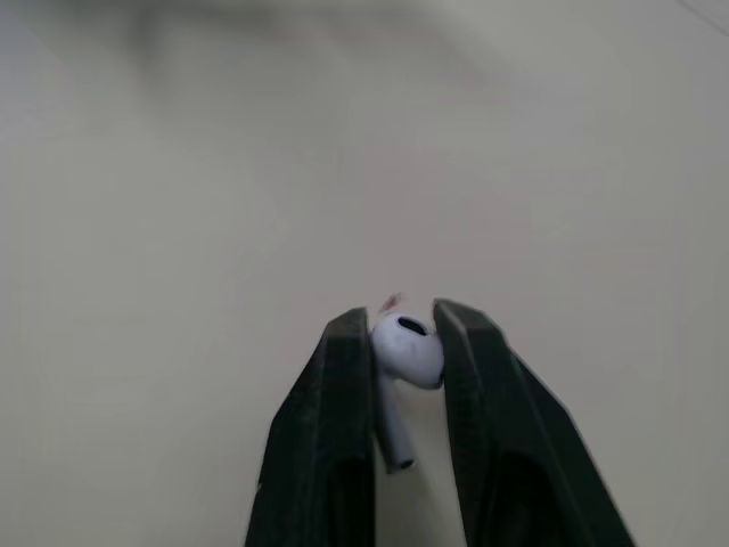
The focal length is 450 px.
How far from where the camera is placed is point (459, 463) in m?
0.073

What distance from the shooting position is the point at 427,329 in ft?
0.296

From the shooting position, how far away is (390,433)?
8.3 cm

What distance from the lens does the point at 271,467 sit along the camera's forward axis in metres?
0.061

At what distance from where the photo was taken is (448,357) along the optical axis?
0.277ft

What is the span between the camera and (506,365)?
71 millimetres

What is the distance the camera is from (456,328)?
3.19 inches

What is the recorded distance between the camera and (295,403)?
69mm

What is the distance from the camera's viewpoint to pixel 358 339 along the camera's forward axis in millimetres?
77

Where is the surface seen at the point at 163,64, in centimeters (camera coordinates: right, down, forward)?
(-8.7, -9.0, 18.8)
